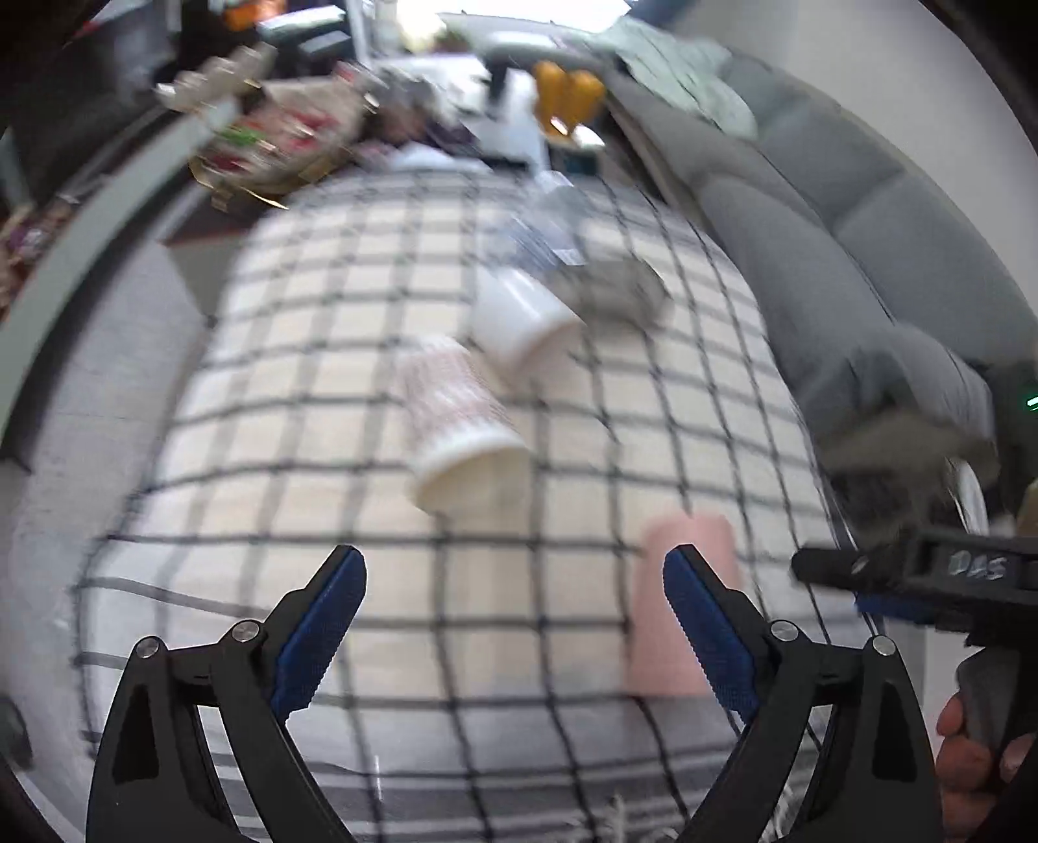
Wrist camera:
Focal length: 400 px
What's the grasp width for the white cup seen at (x=520, y=326)? Use cm.
8.0 cm
Not the length, the width: how wide is the patterned paper cup seen at (x=470, y=458)? Use cm.
5.5 cm
What's your best estimate of how long the patterned paper cup seen at (x=470, y=458) is? Use cm.
10.5 cm
Which is closest to the camera between the cloth seen at (x=470, y=709) and the white cup seen at (x=520, y=326)?
The cloth
